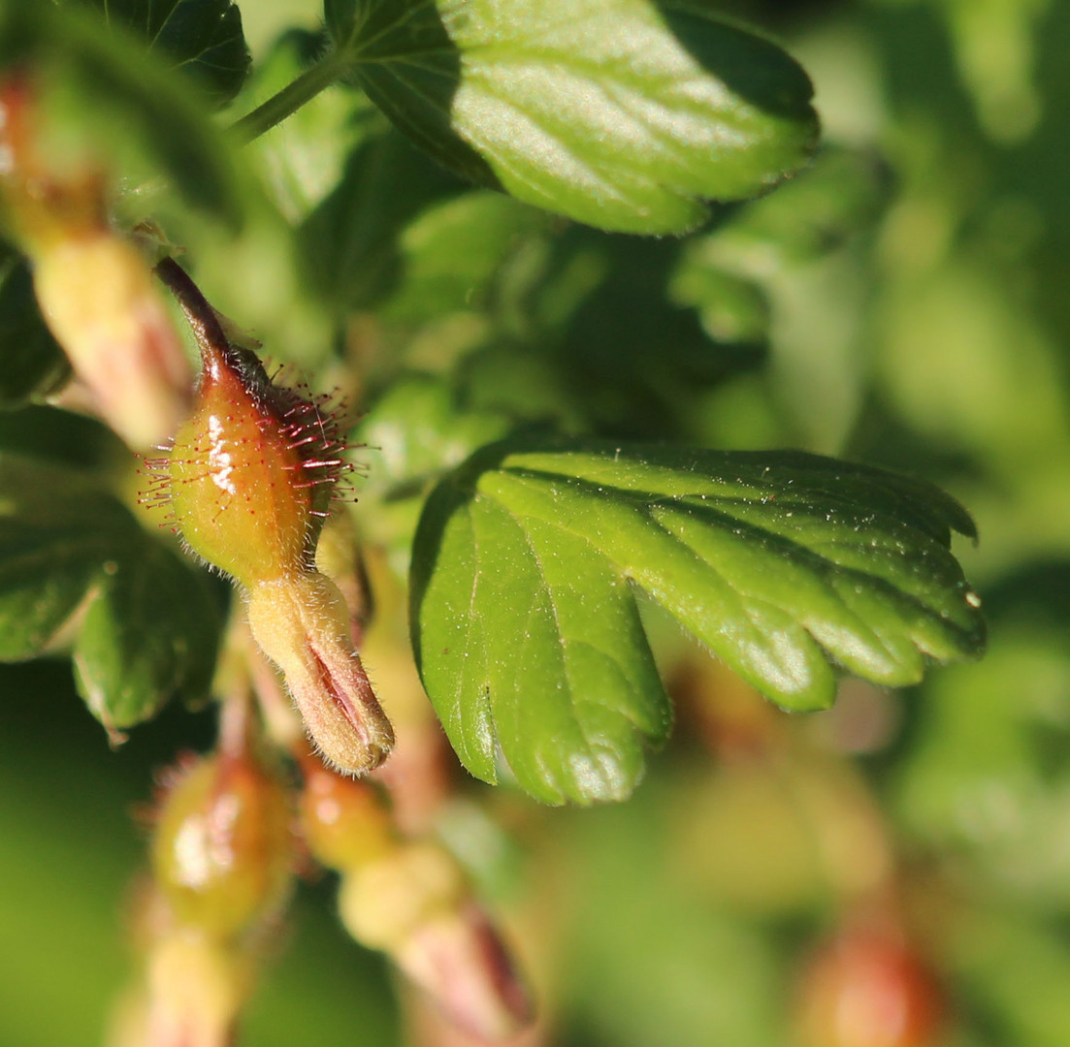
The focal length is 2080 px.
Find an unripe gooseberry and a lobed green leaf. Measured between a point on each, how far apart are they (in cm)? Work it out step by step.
Unripe gooseberry: at (270, 528), depth ≈ 6.9 cm
Lobed green leaf: at (694, 557), depth ≈ 6.8 cm
Difference across the image ≈ 1.4 cm
Depth difference = 6.9 - 6.8 = 0.1 cm
Straight-line distance = sqrt(difference across the image^2 + depth difference^2) = sqrt(1.4^2 + 0.1^2) = 1.4 cm
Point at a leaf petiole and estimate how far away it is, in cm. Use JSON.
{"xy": [289, 99], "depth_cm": 7.2}
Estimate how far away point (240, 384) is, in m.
0.07
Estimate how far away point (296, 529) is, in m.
0.07
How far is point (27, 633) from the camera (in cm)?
7.8
